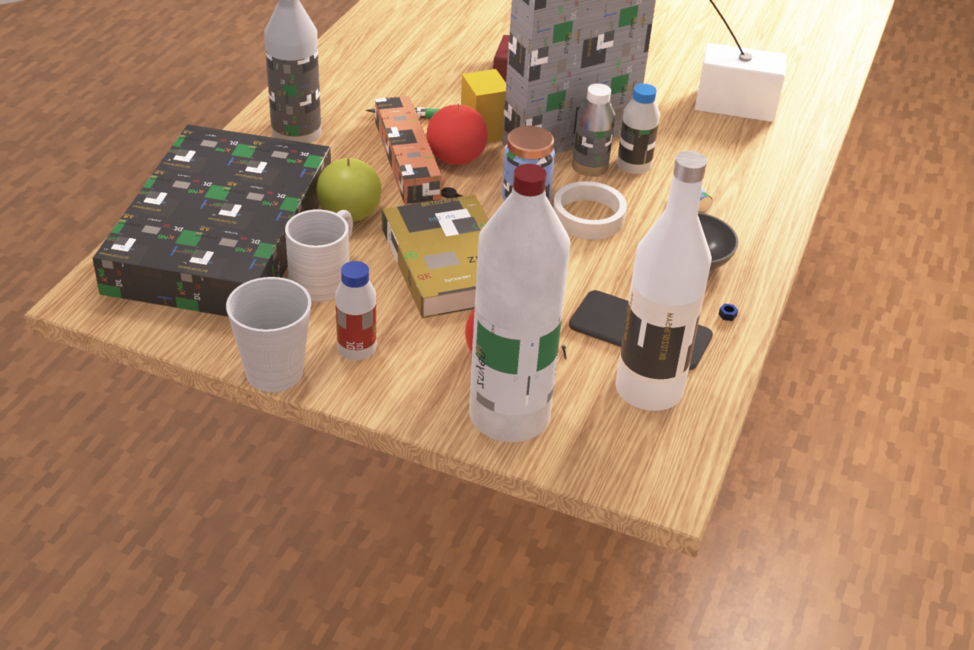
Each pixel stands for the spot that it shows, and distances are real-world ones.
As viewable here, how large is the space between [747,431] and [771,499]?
0.17 meters

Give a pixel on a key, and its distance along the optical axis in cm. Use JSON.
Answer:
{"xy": [450, 192], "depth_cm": 167.5}

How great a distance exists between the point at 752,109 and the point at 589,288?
1.559 feet

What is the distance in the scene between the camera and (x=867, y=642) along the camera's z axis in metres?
2.08

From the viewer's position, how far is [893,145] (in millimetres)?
3207

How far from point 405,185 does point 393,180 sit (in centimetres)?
6.3

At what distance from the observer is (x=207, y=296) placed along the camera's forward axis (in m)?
1.46

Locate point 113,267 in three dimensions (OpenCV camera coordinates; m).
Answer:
(-0.425, -0.065, 1.459)

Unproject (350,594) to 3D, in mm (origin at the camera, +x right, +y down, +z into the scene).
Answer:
(-224, 442, 2098)

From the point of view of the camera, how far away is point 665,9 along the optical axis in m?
2.10

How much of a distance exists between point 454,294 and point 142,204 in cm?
39.4

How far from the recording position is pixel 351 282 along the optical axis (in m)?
1.37

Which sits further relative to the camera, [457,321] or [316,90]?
[316,90]

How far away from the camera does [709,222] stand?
1.61 m

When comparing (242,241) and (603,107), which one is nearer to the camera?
(242,241)

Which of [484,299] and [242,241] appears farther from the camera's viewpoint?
[242,241]

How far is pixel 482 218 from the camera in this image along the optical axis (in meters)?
1.59

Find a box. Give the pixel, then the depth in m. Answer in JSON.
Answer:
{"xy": [210, 219], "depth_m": 1.520}

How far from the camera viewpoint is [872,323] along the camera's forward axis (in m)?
2.68
